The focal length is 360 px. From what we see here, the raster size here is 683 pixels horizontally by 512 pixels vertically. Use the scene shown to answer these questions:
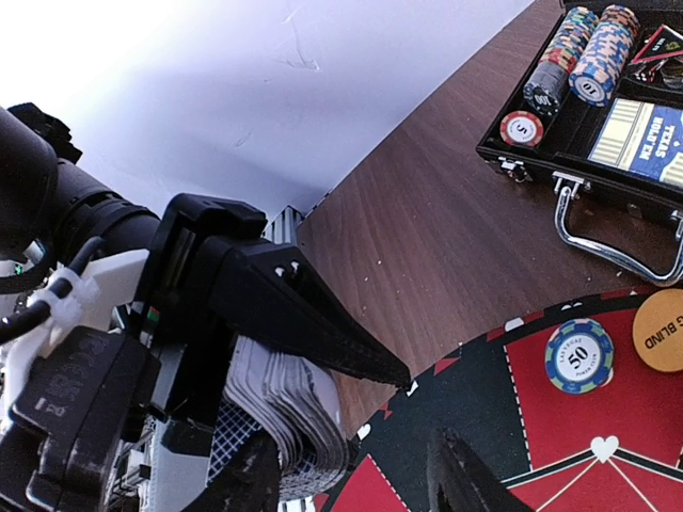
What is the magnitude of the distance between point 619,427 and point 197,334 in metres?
0.21

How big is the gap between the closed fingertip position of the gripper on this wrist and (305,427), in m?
0.01

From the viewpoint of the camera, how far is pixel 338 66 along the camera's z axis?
0.49 meters

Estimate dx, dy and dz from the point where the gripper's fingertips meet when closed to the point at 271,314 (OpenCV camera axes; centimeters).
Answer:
(-2.5, -3.6, 1.9)

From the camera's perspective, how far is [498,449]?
19.1 cm

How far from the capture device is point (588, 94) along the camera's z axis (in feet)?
0.78

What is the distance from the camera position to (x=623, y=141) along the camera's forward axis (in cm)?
19.3

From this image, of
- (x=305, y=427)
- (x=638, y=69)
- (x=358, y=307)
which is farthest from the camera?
(x=358, y=307)

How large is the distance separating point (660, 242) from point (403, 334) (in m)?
0.21

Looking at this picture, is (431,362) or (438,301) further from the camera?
(438,301)

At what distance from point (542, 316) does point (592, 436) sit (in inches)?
3.43

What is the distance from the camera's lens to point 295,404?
9.2 cm

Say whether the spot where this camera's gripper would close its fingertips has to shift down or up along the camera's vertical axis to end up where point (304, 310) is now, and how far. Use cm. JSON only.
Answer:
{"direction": "up", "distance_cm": 3.6}

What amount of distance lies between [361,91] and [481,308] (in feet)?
1.31

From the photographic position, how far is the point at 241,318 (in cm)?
11.0

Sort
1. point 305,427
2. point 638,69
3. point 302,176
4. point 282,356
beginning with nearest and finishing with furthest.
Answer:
point 305,427 < point 282,356 < point 638,69 < point 302,176

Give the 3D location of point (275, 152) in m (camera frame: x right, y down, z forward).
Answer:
(-0.114, -0.163, 0.563)

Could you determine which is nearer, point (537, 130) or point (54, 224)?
point (54, 224)

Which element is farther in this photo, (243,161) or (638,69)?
(243,161)

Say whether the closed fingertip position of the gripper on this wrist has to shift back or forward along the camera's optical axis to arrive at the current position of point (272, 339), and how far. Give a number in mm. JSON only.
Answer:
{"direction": "forward", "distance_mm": 20}

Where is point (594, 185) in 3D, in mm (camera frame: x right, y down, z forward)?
(164, -45, 198)

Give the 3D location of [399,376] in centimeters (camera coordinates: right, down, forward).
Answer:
(2.0, 4.6, 13.0)

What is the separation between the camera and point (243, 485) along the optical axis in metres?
0.07

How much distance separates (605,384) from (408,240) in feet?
0.76

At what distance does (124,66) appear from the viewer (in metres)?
0.42

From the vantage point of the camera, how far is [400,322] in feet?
1.03

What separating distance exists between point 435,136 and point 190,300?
1.214 ft
